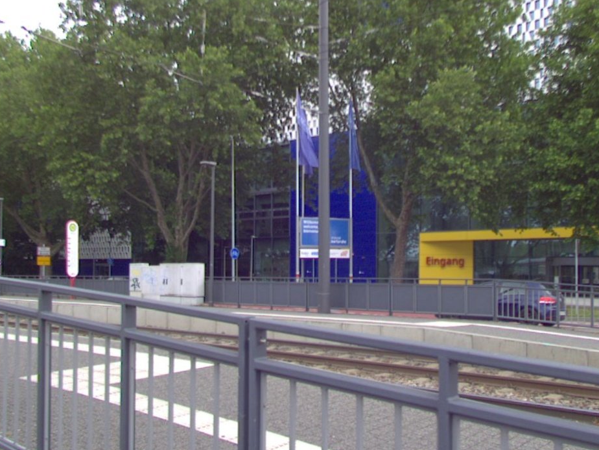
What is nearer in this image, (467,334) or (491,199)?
(467,334)

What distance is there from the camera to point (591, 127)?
1150 inches

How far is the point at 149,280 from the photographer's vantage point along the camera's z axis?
22.9 meters

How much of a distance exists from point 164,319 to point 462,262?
139ft

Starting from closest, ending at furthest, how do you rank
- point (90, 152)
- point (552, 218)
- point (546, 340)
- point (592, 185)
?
1. point (546, 340)
2. point (592, 185)
3. point (552, 218)
4. point (90, 152)

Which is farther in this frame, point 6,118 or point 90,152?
point 6,118

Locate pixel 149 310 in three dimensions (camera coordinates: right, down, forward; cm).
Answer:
(-441, 246, 1888)

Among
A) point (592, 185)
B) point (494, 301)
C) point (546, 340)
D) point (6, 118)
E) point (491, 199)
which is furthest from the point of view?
point (6, 118)

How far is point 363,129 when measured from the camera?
4124cm

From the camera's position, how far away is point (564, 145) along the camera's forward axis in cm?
3074

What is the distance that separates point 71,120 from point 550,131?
84.8 feet

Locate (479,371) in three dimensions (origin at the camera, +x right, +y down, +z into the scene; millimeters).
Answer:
(2929, 2314, 10470)

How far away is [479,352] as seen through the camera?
11.6m

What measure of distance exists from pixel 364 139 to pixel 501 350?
99.4 feet

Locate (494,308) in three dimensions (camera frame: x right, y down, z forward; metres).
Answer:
(4.47, 1.86, 14.81)

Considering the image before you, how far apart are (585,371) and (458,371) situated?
6.30 ft

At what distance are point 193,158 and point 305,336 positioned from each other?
103 feet

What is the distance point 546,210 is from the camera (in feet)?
108

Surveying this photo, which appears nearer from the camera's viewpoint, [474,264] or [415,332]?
[415,332]

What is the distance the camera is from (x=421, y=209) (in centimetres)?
4089

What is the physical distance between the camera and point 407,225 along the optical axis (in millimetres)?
38014

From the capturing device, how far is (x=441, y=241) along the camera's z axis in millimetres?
56429

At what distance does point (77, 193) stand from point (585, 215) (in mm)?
27218
